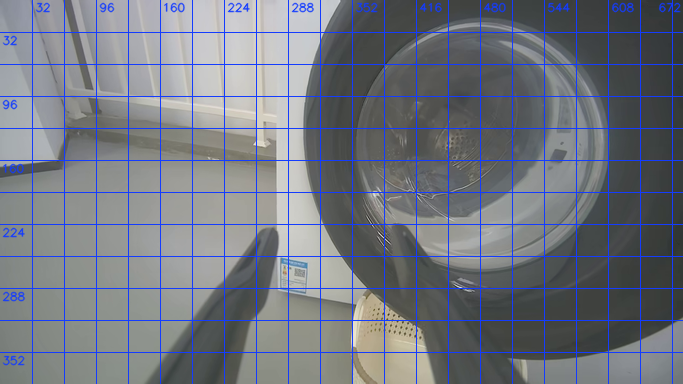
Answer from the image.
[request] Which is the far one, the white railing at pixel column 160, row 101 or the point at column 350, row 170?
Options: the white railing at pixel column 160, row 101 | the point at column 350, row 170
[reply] the white railing at pixel column 160, row 101
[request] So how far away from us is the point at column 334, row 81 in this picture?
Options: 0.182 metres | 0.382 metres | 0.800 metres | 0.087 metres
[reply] 0.382 metres
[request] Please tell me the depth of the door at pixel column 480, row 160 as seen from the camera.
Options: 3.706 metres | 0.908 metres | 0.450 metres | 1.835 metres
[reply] 0.450 metres
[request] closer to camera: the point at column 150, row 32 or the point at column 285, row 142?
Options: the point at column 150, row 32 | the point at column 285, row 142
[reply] the point at column 285, row 142
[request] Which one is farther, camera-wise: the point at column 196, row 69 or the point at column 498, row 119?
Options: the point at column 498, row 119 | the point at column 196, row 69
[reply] the point at column 196, row 69
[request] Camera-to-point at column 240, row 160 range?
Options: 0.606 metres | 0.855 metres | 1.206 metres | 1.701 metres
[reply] 1.206 metres
